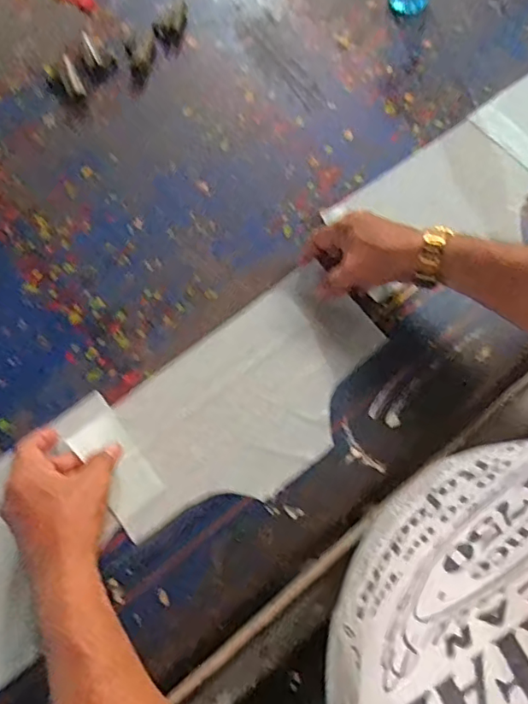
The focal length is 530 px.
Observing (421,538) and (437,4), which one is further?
(437,4)

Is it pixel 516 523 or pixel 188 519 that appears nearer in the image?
pixel 516 523

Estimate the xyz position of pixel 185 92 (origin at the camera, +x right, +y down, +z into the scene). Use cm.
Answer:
(-10.4, -34.5, 69.2)

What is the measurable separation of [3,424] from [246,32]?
24.15 inches

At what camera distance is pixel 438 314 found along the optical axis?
58.1 cm

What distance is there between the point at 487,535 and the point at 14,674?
42.3cm

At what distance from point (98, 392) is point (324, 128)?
0.43 m

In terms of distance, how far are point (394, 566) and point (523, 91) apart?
654 mm

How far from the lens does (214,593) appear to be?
51.0 centimetres

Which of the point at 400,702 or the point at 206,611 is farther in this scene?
the point at 206,611

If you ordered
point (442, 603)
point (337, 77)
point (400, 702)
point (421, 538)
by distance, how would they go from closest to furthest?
point (400, 702) < point (442, 603) < point (421, 538) < point (337, 77)

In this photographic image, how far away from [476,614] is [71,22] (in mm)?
846

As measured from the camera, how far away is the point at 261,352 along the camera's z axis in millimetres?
554

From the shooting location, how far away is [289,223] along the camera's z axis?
0.62 m

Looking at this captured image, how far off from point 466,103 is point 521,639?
66.2 centimetres

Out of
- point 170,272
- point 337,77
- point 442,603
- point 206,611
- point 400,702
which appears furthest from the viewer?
point 337,77

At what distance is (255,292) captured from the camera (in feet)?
1.90

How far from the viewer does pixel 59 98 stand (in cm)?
68.6

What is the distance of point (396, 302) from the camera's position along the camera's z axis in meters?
0.58

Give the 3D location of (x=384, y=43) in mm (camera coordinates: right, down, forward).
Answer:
(168, -433, 722)

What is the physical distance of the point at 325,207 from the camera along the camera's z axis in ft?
2.06

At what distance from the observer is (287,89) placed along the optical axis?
0.69 meters

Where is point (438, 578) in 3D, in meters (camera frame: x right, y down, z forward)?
(0.092, 0.119, 0.288)
